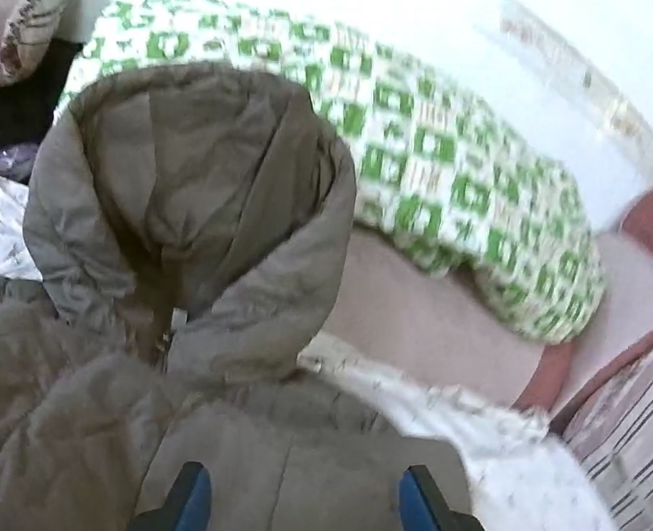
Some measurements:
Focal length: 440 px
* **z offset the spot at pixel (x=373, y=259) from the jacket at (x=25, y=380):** 12.2 in
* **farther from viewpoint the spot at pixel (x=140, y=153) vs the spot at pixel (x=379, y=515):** The spot at pixel (x=140, y=153)
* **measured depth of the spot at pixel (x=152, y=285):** 15.0 in
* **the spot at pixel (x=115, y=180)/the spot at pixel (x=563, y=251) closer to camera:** The spot at pixel (x=115, y=180)
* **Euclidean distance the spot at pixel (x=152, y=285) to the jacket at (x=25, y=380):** 7.4 in
